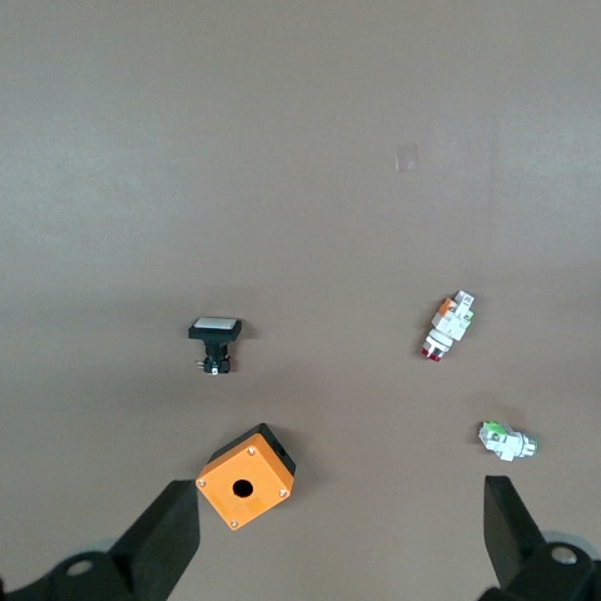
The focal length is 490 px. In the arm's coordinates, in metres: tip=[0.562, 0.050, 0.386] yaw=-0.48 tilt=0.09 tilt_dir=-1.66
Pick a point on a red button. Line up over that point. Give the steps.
Red button: pixel (448, 327)
Spot straight below the gripper: (353, 301)
Gap right in the picture: about 0.104 m
Gap up in the picture: about -0.026 m
Picture right, in the arm's axes = (cos(yaw), sin(yaw)) = (cos(-0.48), sin(-0.48)) = (0.887, -0.462)
Picture up, in the arm's axes = (-sin(yaw), cos(yaw)) = (0.462, 0.887)
Move = gap right * picture right + gap up * picture up = 0.104 * (0.887, -0.462) + (-0.026) * (0.462, 0.887) = (0.080, -0.071) m
Goal = tip + move = (0.562, 0.050) + (0.080, -0.071) = (0.642, -0.021) m
Distance to move = sqrt(0.080^2 + (-0.071)^2) = 0.107 m
Lined up before the move (within 0.02 m)? 0.107 >= 0.02, so no
